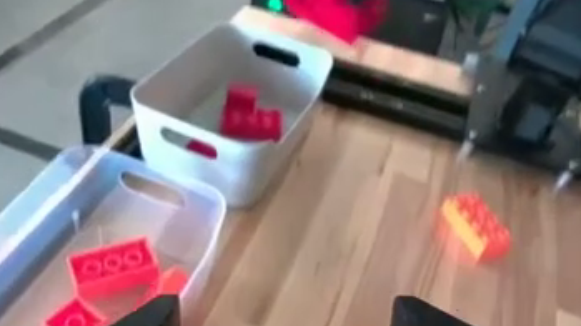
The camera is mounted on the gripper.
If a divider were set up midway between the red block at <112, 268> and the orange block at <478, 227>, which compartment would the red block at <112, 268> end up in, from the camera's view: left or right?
left
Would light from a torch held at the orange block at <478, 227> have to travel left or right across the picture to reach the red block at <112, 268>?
left
